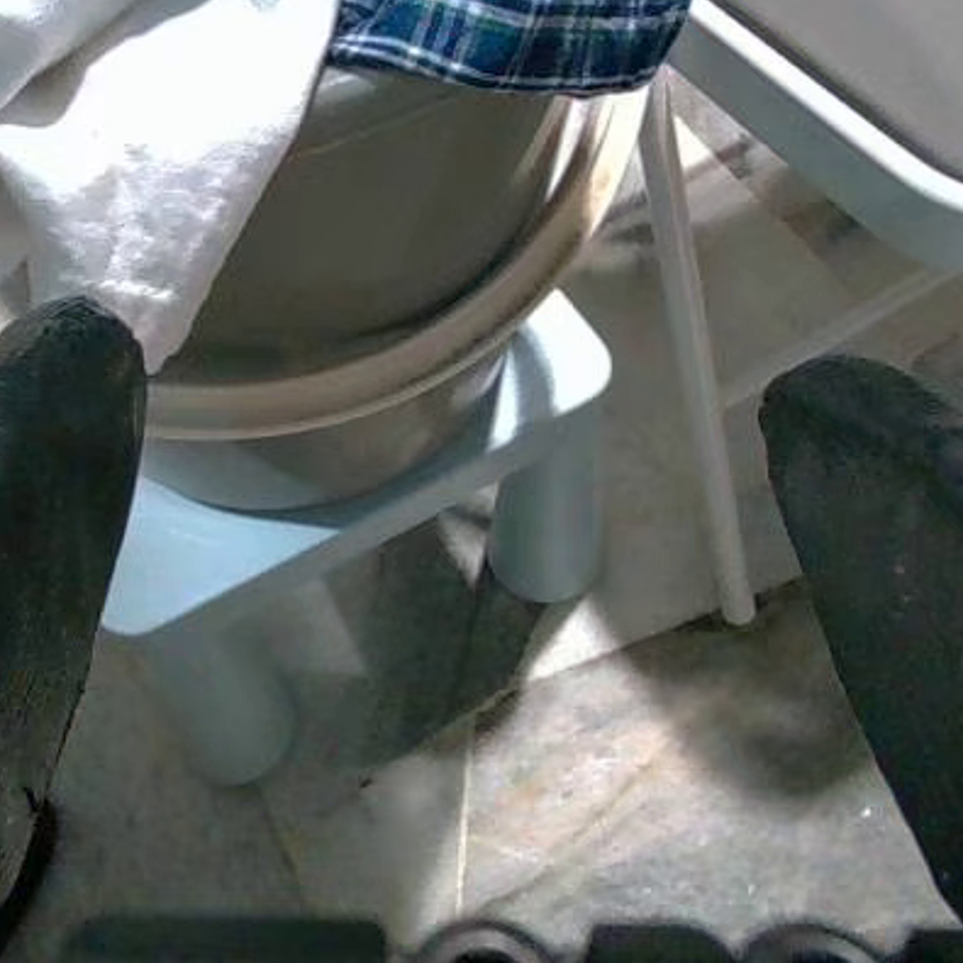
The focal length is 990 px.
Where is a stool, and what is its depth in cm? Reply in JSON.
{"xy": [201, 566], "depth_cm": 48.3}
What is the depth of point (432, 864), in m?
0.673
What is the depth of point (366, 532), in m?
0.507
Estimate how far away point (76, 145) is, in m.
0.190
